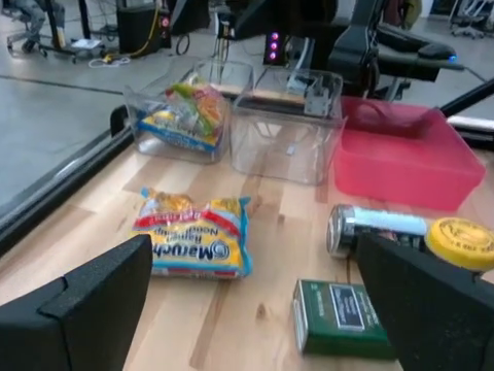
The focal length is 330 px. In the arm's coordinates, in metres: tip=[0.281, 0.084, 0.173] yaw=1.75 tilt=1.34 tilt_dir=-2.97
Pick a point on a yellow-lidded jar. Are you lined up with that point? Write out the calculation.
Yellow-lidded jar: pixel (461, 241)
Spot straight below the gripper: below the picture
Offset right in the picture ~ 0.166 m
Offset up in the picture ~ 0.103 m
Picture right, in the arm's axes = (cos(yaw), sin(yaw)) = (cos(1.75), sin(1.75)) = (-0.178, 0.984)
Picture up, in the arm's axes = (-sin(yaw), cos(yaw)) = (-0.984, -0.178)
Move = offset right * picture right + offset up * picture up = 0.166 * (-0.178, 0.984) + 0.103 * (-0.984, -0.178) = (-0.131, 0.145) m
Target = tip + move = (0.281, 0.084) + (-0.131, 0.145) = (0.150, 0.229) m
Length of the move = sqrt((-0.131)**2 + 0.145**2) = 0.195 m
Lined up (within 0.02 m)? 0.195 >= 0.02, so no
